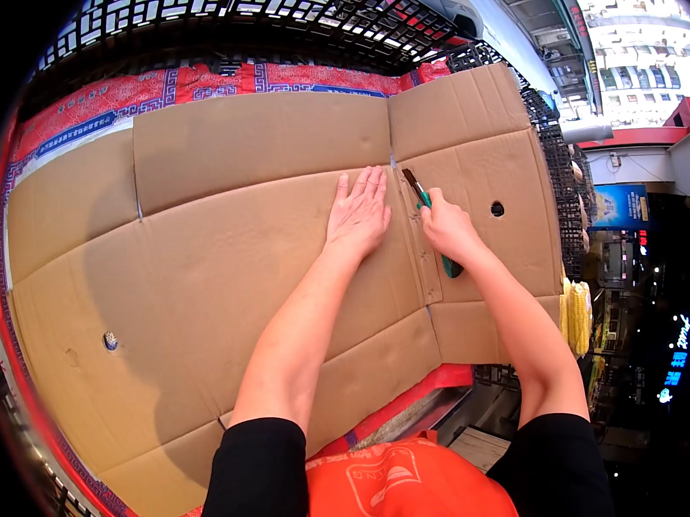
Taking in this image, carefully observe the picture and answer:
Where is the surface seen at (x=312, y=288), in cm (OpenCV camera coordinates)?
(-3.6, 3.2, 29.0)

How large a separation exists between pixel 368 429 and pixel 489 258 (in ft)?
1.148

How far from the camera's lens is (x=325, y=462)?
0.222 m

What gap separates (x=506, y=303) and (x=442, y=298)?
0.602ft

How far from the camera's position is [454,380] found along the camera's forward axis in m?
0.474

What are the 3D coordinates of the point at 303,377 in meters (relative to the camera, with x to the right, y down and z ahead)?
(-0.044, 0.117, 0.244)

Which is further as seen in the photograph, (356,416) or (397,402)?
(397,402)

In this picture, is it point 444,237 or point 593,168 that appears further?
point 593,168

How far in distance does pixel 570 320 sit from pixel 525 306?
35.4 cm

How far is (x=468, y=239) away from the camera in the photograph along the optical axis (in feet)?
1.004

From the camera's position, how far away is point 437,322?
0.455 m

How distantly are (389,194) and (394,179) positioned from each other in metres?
0.031

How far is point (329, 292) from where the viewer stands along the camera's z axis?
0.974ft

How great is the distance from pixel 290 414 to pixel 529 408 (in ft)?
0.872

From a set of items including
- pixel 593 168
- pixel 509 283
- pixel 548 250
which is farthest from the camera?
pixel 593 168

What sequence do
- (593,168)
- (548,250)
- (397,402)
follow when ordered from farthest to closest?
(593,168) > (397,402) > (548,250)

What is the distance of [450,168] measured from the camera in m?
0.384

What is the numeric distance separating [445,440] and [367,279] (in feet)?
6.711

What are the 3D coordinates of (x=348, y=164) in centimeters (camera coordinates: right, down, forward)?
(0.2, -14.3, 39.0)

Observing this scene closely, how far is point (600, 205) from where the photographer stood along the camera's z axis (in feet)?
5.766

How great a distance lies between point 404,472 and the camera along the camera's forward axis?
0.550 ft

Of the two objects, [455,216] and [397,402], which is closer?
[455,216]

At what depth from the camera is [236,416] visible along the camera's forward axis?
0.191 meters
